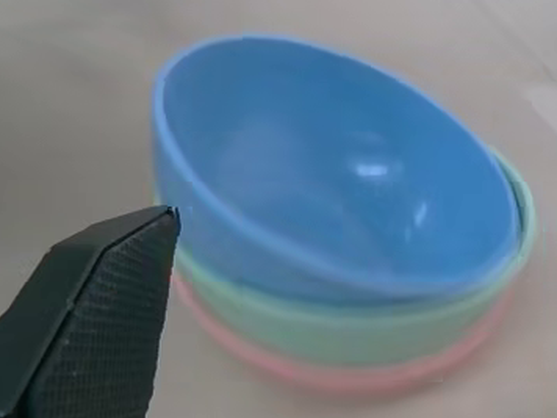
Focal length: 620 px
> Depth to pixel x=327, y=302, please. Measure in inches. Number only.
7.4
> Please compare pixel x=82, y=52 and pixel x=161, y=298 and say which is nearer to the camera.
pixel x=161, y=298
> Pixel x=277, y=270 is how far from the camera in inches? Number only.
7.3
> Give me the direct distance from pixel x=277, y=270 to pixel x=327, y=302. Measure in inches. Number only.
0.7
